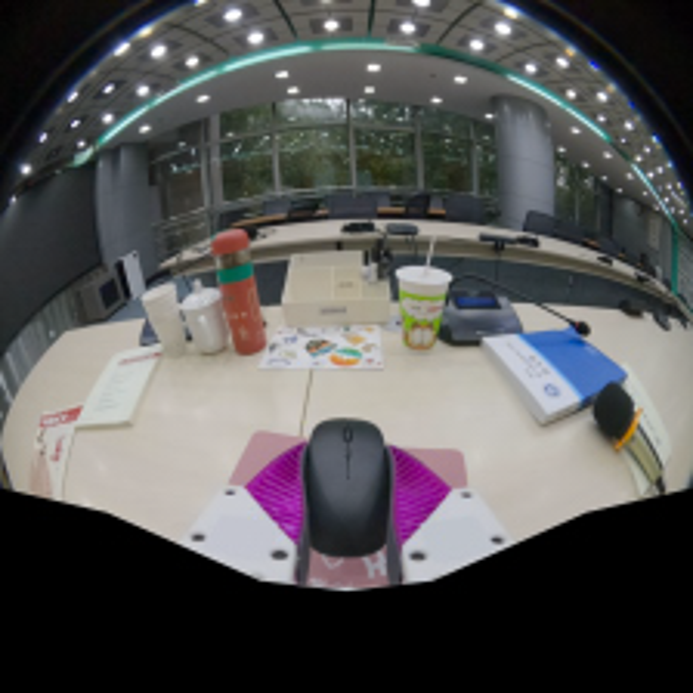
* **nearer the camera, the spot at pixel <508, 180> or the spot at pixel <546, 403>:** the spot at pixel <546, 403>
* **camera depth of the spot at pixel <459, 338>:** 47 centimetres
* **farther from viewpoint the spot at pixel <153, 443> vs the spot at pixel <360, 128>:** the spot at pixel <360, 128>
